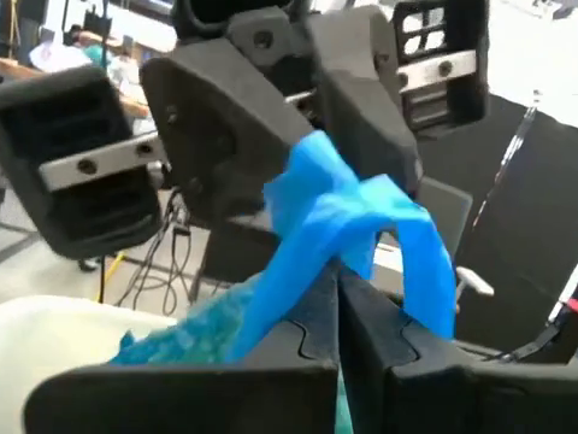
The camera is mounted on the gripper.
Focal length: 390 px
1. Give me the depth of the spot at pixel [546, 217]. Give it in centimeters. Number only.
247.1
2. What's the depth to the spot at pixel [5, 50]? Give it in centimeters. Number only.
327.2
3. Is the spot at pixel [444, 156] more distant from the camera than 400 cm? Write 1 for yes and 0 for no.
0
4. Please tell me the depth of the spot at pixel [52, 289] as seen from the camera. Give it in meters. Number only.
2.032
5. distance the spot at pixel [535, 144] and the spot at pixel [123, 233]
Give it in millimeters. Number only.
2829
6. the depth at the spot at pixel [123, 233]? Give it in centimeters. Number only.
15.3
